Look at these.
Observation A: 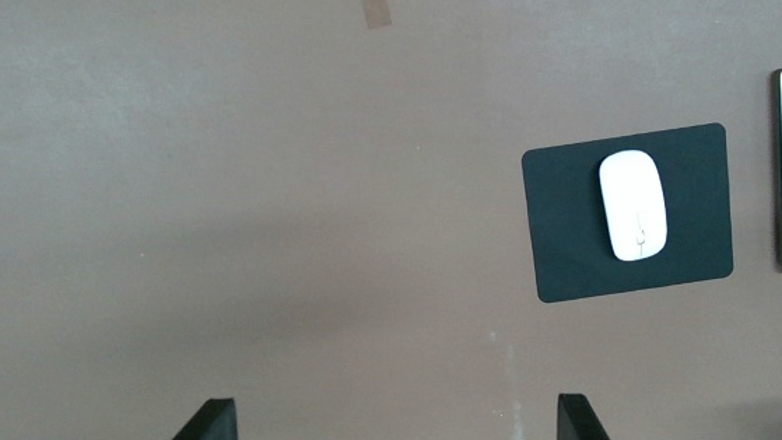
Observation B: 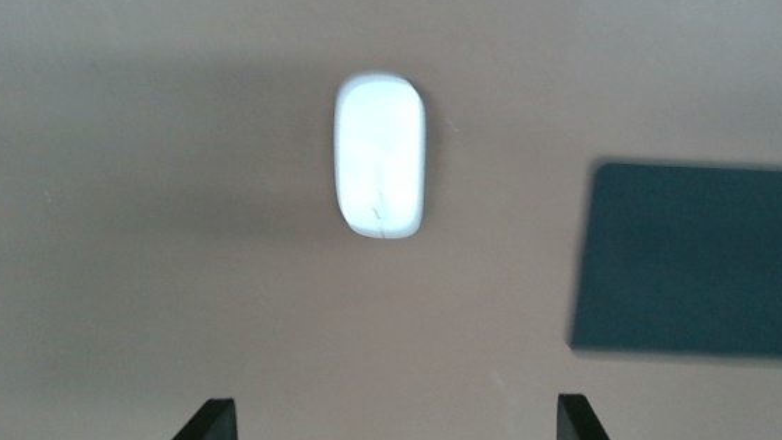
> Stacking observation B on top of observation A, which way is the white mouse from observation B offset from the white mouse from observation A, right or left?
left
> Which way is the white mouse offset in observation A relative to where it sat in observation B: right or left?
right
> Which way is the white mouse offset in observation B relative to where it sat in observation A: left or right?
left
